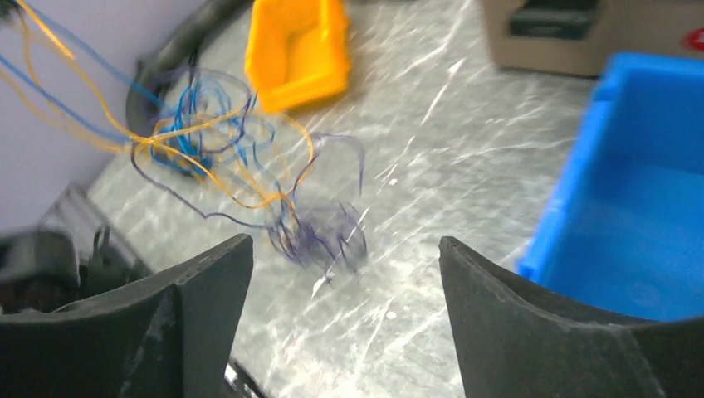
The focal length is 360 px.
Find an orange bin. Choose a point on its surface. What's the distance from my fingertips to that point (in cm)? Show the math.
Where the fingertips would meet: at (344, 242), depth ≈ 14.9 cm
Orange bin: at (296, 60), depth ≈ 54.9 cm
Forward = object depth − fingertip depth = 54.9 − 14.9 = 40.0 cm
Right of the fingertips ≈ -8.9 cm
Down from the fingertips ≈ -22.8 cm
Distance = √(forward² + right² + down²) = √(40.0² + (-8.9)² + (-22.8)²) = 46.9 cm
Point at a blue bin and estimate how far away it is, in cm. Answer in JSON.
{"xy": [614, 254], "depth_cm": 29.0}
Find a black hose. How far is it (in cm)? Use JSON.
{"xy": [179, 41], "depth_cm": 64.3}
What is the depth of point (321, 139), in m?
0.469
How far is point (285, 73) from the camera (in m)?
0.543
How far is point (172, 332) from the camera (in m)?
0.085
